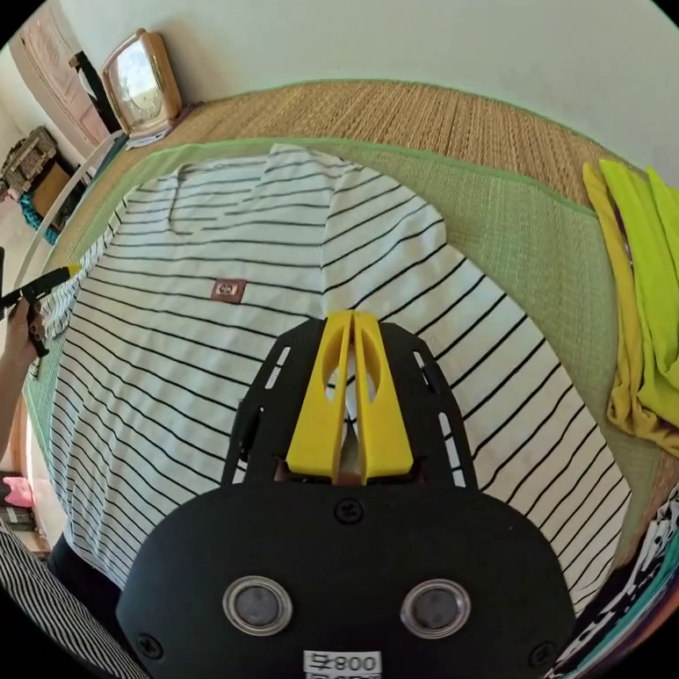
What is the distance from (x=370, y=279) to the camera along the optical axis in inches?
8.61

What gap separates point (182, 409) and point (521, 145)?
0.58 meters

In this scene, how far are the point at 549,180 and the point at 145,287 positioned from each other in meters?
0.60

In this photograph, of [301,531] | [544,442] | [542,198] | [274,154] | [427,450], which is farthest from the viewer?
[274,154]

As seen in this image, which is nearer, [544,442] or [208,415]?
[544,442]

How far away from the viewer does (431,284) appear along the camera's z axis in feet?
0.68

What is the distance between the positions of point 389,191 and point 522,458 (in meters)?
0.30

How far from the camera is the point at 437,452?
63 millimetres

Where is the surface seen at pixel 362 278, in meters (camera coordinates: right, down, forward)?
(0.021, -0.055, 0.220)

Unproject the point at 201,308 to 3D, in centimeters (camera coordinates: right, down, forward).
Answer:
(-15.4, -3.2, 25.1)

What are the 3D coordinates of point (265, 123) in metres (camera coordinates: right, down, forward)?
(-0.150, -0.416, 0.355)

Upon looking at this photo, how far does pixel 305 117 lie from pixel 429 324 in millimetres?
441

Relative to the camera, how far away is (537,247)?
198 mm

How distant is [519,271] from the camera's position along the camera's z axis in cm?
19.6

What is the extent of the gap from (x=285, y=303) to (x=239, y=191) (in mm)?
207

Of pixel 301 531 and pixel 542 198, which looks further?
pixel 542 198

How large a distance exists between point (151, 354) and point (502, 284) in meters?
0.39

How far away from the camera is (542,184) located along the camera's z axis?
0.713ft

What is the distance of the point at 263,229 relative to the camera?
258mm

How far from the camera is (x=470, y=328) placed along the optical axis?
0.19m

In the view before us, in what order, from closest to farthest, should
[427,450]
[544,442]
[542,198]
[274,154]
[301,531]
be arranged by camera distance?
[301,531] < [427,450] < [544,442] < [542,198] < [274,154]

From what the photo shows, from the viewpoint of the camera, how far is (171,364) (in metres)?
0.24
